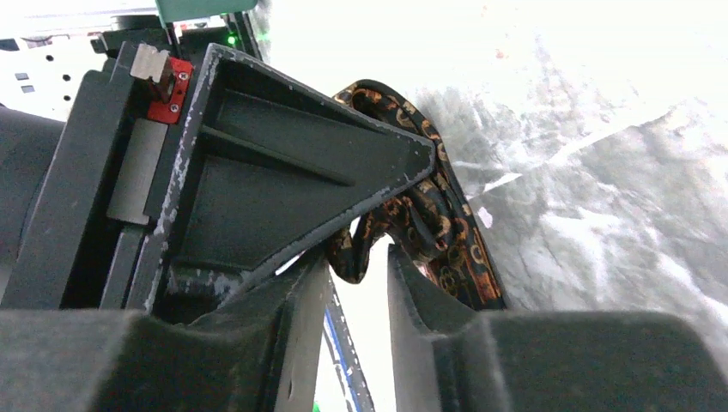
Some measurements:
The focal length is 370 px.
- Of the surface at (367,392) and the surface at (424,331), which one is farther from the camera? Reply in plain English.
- The farther one is the surface at (367,392).
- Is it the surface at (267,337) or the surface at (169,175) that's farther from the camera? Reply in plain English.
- The surface at (169,175), by depth.
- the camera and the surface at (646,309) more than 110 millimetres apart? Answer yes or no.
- no
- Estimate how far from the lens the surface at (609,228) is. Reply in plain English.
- Roughly 87 millimetres from the viewpoint.
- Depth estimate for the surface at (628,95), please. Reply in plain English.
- Depth: 75 millimetres.
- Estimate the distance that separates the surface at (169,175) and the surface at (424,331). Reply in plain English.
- ~78 millimetres
